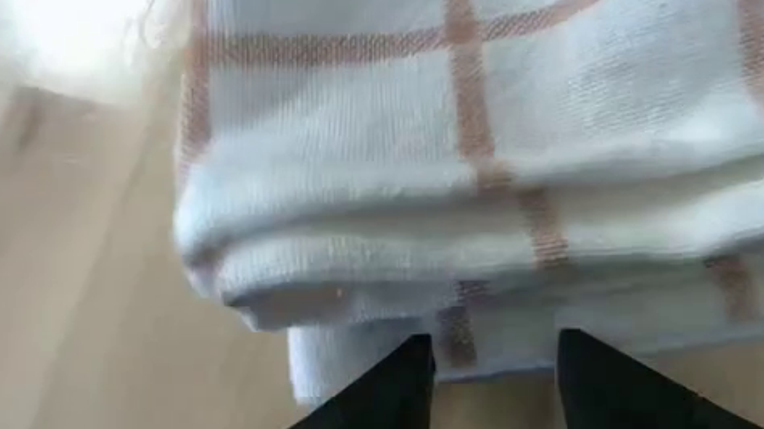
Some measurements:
- Lining up with the cloth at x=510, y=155 — what's the left/right and up/down move for the gripper? In centimeters, please. A rough figure will do. Number only. Count right and up as positive.
= 0, 4
